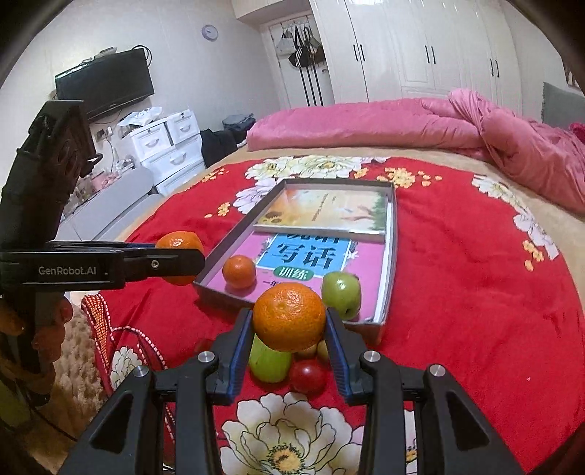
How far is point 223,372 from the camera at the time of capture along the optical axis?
0.225ft

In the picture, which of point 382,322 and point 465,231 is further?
point 465,231

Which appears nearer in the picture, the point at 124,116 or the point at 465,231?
the point at 465,231

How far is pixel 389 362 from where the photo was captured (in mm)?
69

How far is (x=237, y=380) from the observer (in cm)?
7.2

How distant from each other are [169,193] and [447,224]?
1485 mm

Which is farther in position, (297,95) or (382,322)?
(297,95)

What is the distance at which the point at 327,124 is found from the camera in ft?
2.30

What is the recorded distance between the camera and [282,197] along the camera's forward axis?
425mm

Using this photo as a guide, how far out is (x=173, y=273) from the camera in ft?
0.42

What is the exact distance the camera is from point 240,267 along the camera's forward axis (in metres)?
0.25

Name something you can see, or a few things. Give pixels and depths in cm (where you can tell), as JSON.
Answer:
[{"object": "TV", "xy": [106, 82]}, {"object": "red fruit", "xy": [308, 376], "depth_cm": 16.4}, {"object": "green fruit", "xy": [270, 360], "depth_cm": 17.4}]

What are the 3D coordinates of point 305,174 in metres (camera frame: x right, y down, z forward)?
(0.035, -0.189, 0.502)

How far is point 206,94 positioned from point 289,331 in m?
2.49

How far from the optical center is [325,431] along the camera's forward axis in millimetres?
136

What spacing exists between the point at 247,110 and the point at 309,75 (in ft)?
3.71

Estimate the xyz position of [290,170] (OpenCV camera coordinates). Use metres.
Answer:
(0.000, -0.214, 0.534)

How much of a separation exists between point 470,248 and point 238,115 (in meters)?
2.49
